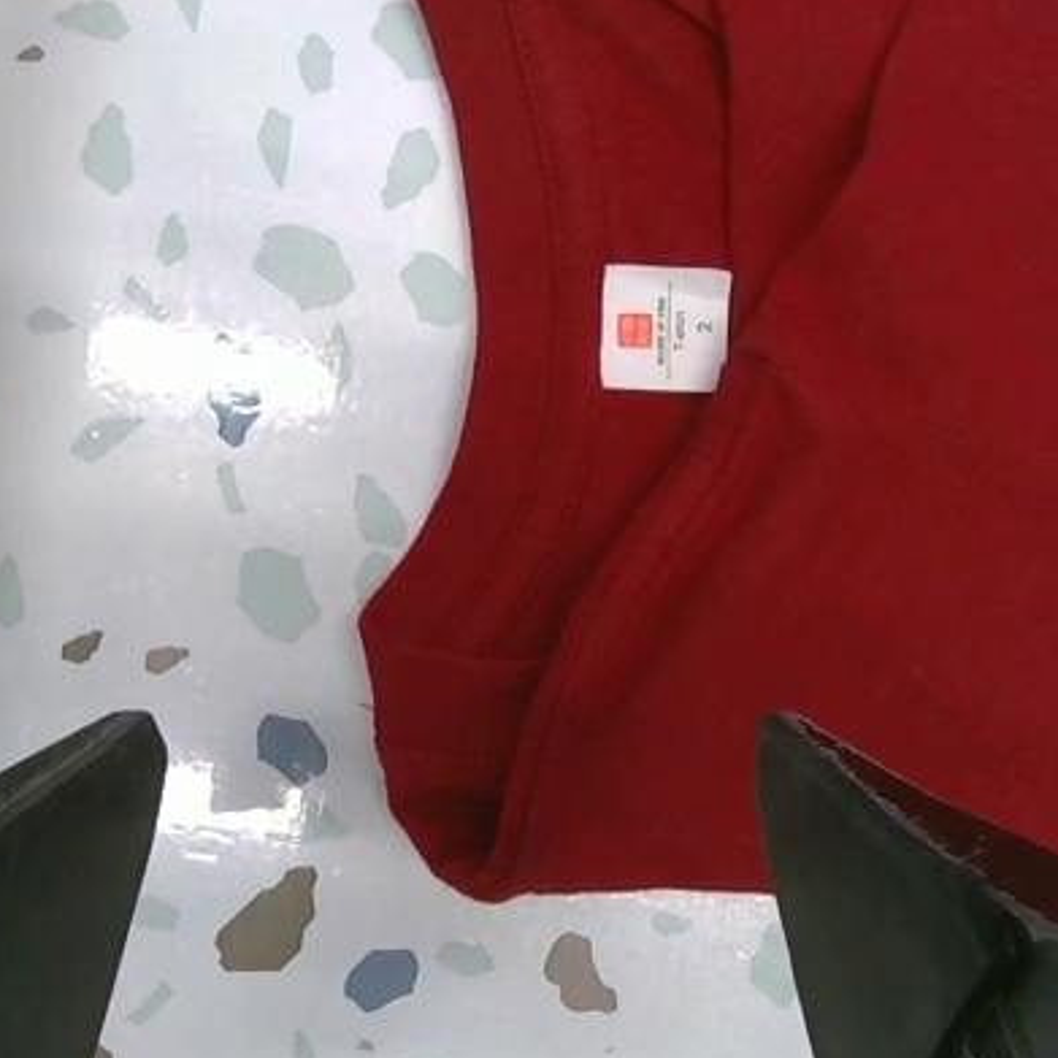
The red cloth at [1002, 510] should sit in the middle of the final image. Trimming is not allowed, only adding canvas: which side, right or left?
Right.
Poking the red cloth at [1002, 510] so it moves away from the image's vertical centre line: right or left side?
Left.
